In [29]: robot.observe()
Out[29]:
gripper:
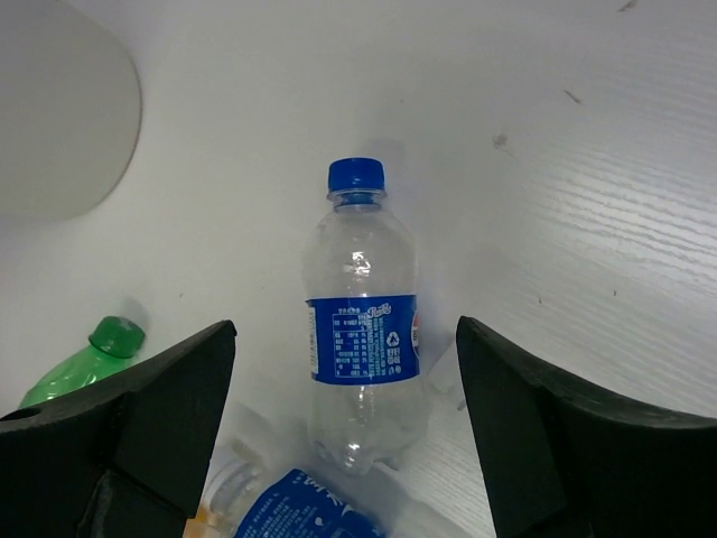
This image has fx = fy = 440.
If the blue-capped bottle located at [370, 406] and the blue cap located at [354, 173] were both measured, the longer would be the blue-capped bottle.
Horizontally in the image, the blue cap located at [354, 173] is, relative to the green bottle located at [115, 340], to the right.
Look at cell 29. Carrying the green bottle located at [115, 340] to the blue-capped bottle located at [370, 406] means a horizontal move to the right in the frame.
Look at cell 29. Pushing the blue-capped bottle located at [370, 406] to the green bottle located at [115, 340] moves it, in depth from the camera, farther
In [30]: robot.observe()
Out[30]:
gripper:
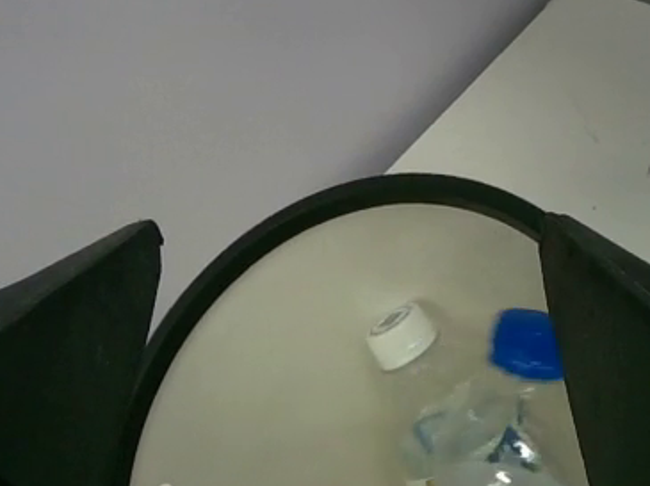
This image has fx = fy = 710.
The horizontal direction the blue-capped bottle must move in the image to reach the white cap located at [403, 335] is left.
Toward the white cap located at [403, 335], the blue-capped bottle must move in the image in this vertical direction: up.
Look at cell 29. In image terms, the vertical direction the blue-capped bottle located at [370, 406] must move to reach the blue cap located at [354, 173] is up.
